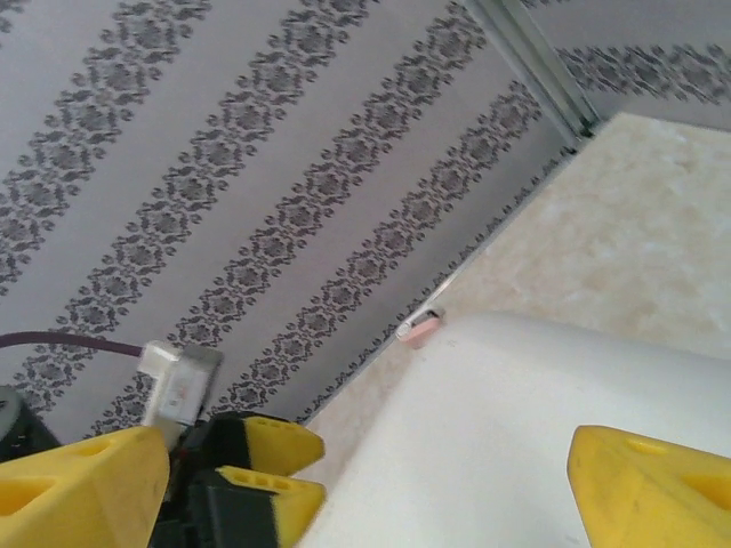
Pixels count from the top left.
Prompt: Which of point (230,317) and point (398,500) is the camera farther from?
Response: Point (230,317)

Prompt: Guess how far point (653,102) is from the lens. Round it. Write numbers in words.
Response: Forty-nine centimetres

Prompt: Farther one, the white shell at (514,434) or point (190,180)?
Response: Point (190,180)

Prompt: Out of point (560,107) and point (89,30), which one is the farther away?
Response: Point (560,107)

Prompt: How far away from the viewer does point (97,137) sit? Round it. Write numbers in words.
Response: Fifty-three centimetres

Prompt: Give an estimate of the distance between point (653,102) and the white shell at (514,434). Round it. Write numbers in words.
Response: Forty-eight centimetres

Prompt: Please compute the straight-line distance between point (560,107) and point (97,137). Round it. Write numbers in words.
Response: Sixty centimetres

